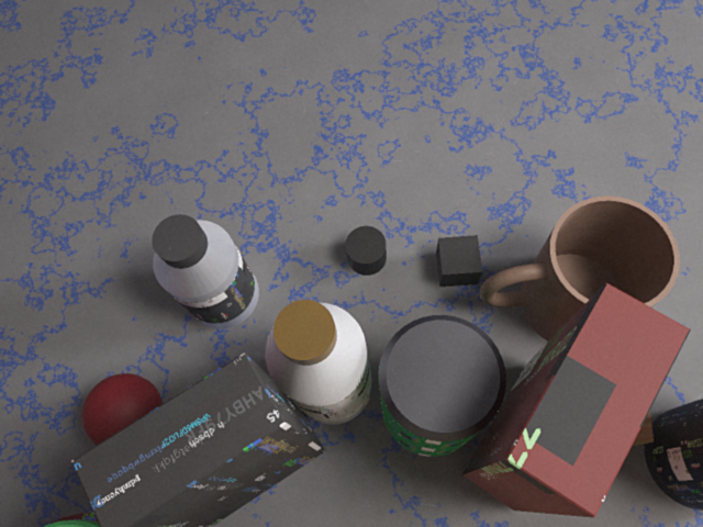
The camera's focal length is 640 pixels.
<question>Along the viewing direction, how far away is the can at <439, 383>? Use a full sentence.</question>
<answer>The camera is separated from the can at <439, 383> by 325 mm.</answer>
<question>By how much does the camera's distance to the cap at <366, 250> exceed its distance to the box at <578, 407>? Use a full sentence.</question>
<answer>Relative to the camera, the cap at <366, 250> is deeper than the box at <578, 407> by 194 mm.</answer>
<question>distance camera the ball at <118, 404>
Use a full sentence.</question>
<answer>From the viewpoint of this photo, the ball at <118, 404> is 403 mm away.</answer>
<question>Could you check which is nearer to the camera, the spot at <151, 24> or the spot at <614, 206>? Use a full sentence.</question>
<answer>Of the spot at <151, 24> and the spot at <614, 206>, the camera is closer to the spot at <614, 206>.</answer>
<question>If I drew a straight line from the can at <439, 383> to the cap at <366, 250>, how long would it be? Use a full sentence.</question>
<answer>The direct distance between the can at <439, 383> and the cap at <366, 250> works out to 153 mm.</answer>
